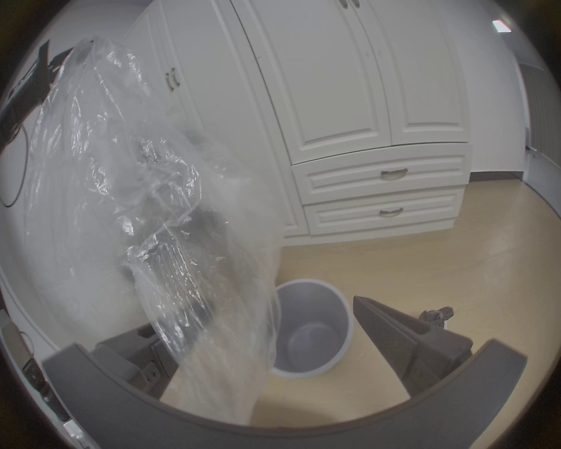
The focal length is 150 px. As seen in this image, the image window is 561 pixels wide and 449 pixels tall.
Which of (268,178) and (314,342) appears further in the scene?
(268,178)

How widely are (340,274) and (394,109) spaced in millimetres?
673

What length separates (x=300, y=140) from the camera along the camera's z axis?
0.527 meters

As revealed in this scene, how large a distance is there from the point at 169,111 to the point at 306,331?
1139 millimetres

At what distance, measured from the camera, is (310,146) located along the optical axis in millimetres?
532

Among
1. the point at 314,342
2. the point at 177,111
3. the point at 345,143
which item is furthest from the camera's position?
the point at 177,111

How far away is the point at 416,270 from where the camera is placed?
0.476 metres

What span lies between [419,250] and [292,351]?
2.251ft

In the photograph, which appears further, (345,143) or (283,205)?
(283,205)

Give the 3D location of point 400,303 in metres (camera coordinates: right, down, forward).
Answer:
(0.421, 0.275, 0.412)

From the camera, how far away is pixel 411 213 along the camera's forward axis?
55.9cm

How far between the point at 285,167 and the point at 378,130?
1.270 feet

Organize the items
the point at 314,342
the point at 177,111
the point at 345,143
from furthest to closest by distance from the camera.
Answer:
the point at 177,111, the point at 345,143, the point at 314,342

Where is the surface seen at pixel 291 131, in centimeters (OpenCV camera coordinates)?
(4.0, -34.9, 51.6)

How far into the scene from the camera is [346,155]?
504mm

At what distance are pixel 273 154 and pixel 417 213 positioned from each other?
0.696 meters

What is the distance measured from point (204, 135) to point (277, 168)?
1.235 ft

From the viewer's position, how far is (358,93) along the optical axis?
1.236ft

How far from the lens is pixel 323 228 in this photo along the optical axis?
0.735 m

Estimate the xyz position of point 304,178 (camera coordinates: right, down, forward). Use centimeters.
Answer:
(9.7, -19.1, 60.1)

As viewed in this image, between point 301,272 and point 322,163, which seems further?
point 301,272

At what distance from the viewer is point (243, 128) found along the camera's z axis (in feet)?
1.788

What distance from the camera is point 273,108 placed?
0.477 m
